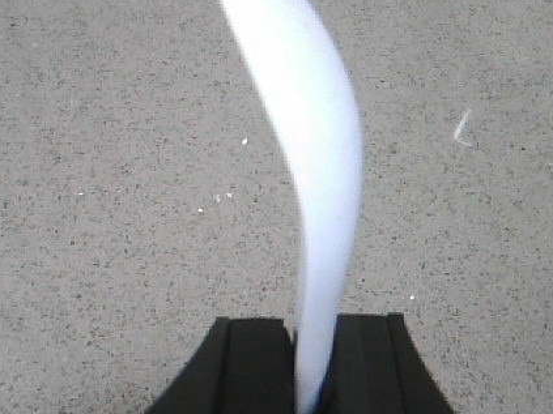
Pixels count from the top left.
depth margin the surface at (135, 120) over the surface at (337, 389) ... 365 millimetres
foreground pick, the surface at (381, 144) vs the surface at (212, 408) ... the surface at (212, 408)
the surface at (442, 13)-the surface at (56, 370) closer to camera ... the surface at (56, 370)
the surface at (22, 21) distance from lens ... 497 millimetres
